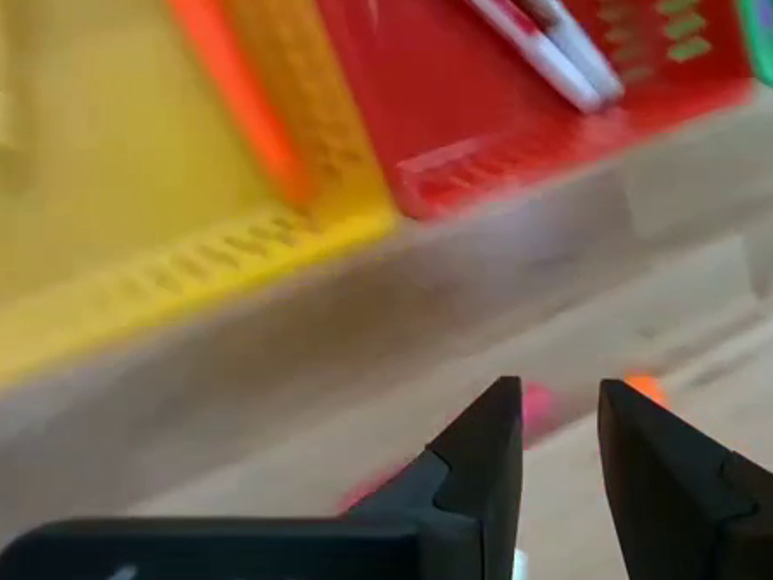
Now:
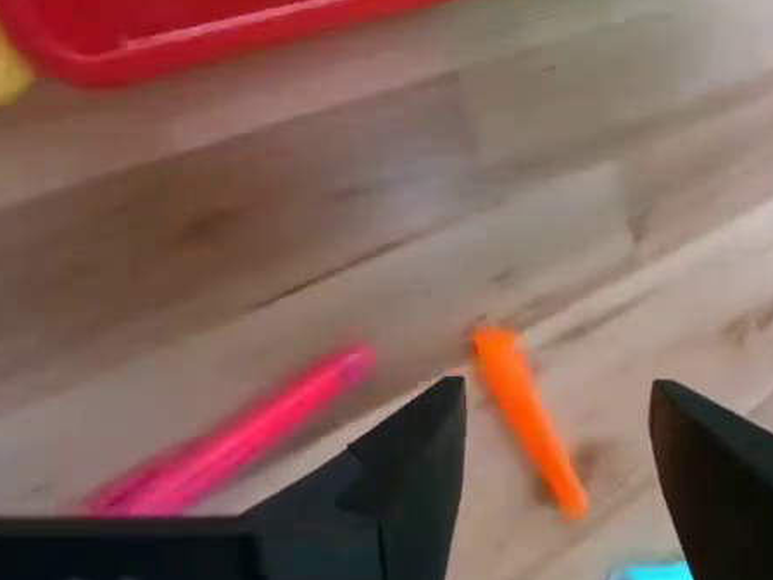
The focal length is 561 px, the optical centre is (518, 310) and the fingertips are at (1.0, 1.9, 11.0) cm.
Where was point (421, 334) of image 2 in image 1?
[586, 376]
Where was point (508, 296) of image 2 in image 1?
[654, 345]
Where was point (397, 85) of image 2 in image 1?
[578, 180]
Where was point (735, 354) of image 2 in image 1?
out of view
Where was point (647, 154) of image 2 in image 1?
out of view
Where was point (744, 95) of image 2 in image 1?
out of view
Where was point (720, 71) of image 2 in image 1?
out of view
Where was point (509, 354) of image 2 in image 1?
[654, 394]
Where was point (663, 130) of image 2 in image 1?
out of view
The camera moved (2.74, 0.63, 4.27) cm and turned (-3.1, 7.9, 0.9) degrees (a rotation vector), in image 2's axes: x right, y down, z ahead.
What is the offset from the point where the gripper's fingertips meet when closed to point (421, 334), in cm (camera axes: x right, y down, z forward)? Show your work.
Same point in image 1: (586, 376)
Lens distortion: small
Without the rotation = (586, 376) rotated by (3.1, -7.9, -0.9) degrees = (509, 345)
Disparity in x = 509 - 421 = 88 px
Pixels from centre = 509 - 518 = -9 px
Depth = (focal length * move right - pixels from centre * move ahead) / disparity = (561 * 2.74 - (-9) * 4.27) / 88 = (1537.14 - (-38.43)) / 88 = 1575.57 / 88 = 17.9 cm
Right of the camera = (x - centre x) * depth / focal length = (421 - 518) * 17.9 / 561 = -3.1 cm
Down from the camera = (y - centre y) * depth / focal length = (334 - 310) * 17.9 / 561 = 0.8 cm
From the fingertips = (right, down, depth) - fingertips = (-3.1, 0.8, 17.9) - (1.0, 1.9, 11.0) = (-4.1, -1.1, 6.9) cm
Between the fingers? no
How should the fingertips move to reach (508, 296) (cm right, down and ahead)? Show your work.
Same point in image 1: (654, 345)
Lens distortion: small
Without the rotation = (654, 345) rotated by (3.1, -7.9, -0.9) degrees = (574, 313)
Disparity in x = 574 - 508 = 66 px
Pixels from centre = 574 - 518 = 56 px
Depth = (focal length * move right - pixels from centre * move ahead) / disparity = (561 * 2.74 - 56 * 4.27) / 66 = (1537.14 - 239.12) / 66 = 1298.02 / 66 = 19.7 cm
Right of the camera = (x - centre x) * depth / focal length = (508 - 518) * 19.7 / 561 = -0.4 cm
Down from the camera = (y - centre y) * depth / focal length = (296 - 310) * 19.7 / 561 = -0.5 cm
From the fingertips = (right, down, depth) - fingertips = (-0.4, -0.5, 19.7) - (1.0, 1.9, 11.0) = (-1.4, -2.4, 8.7) cm
Between the fingers? no
